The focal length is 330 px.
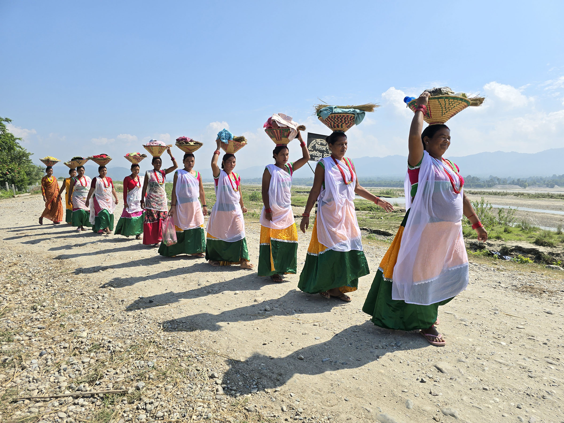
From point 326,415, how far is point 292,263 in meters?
3.24

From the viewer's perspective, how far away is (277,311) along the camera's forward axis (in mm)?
4457

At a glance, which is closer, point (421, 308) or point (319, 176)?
point (421, 308)

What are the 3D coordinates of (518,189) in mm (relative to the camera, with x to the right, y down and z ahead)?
(57304, -5334, 79062)

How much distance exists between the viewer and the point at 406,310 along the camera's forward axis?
349 centimetres

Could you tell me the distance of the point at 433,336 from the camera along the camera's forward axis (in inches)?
137

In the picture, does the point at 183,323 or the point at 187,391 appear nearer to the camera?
the point at 187,391

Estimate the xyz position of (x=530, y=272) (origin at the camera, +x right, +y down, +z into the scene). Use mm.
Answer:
(4844, 1195, 6336)

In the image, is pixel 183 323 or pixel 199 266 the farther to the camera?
pixel 199 266

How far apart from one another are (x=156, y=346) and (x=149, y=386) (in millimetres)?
718

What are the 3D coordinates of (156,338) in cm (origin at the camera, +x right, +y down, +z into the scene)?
(-140, 141, 363)

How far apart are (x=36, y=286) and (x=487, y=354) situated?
6462mm

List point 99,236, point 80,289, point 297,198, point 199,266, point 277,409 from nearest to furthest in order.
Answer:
point 277,409, point 80,289, point 199,266, point 99,236, point 297,198

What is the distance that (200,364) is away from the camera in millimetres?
3109

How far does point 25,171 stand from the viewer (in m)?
36.5

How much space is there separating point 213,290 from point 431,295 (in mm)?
3325

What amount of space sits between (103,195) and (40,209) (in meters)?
9.29

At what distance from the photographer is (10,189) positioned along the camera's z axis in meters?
28.4

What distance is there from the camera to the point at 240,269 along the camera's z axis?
6.52 meters

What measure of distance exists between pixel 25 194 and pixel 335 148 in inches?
1292

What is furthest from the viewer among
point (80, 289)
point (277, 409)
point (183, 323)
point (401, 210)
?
point (401, 210)

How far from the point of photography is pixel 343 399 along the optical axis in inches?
104

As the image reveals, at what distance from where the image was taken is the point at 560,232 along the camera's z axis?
36.3ft
